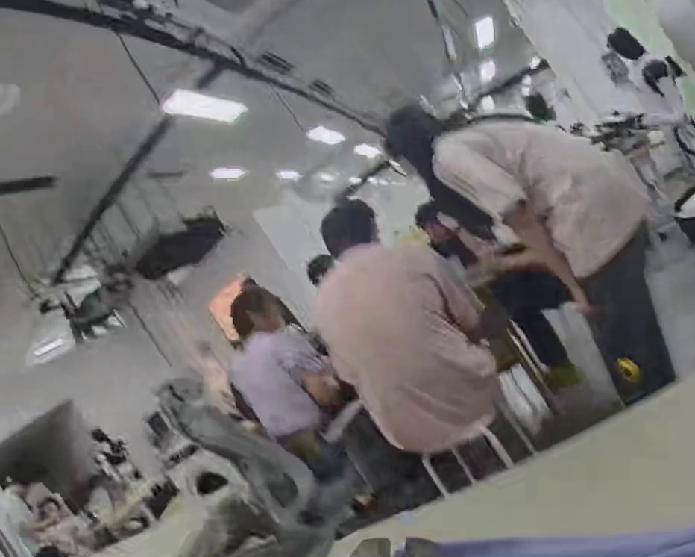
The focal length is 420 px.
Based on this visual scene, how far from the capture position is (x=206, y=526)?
62.51 inches

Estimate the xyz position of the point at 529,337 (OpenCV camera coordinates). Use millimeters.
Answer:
(871, 265, 1900)

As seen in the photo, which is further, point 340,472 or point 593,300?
point 340,472

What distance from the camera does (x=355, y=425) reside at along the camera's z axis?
1.499m

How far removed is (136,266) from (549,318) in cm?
589.7

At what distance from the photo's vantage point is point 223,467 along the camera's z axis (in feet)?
7.354

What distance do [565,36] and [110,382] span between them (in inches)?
319.19

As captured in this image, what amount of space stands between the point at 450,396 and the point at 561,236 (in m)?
0.548

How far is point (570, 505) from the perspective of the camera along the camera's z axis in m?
0.613

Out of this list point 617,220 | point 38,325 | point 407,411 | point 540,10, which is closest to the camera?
point 617,220

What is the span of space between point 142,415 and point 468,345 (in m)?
6.359

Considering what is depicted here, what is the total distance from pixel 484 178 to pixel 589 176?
0.934 feet

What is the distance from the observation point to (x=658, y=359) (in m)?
0.990

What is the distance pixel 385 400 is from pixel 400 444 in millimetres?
166

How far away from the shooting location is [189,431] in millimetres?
1405

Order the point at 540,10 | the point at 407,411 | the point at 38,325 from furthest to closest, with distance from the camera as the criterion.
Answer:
the point at 38,325 → the point at 540,10 → the point at 407,411

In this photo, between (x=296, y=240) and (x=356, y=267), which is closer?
(x=356, y=267)

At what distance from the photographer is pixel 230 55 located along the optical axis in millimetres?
4169

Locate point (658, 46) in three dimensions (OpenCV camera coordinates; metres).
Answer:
(2.313, -1.993, 2.474)

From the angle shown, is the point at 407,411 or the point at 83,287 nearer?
the point at 407,411

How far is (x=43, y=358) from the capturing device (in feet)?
17.561

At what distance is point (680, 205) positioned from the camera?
2.260m

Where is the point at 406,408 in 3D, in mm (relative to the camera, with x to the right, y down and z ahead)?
(171, 377, 1184)
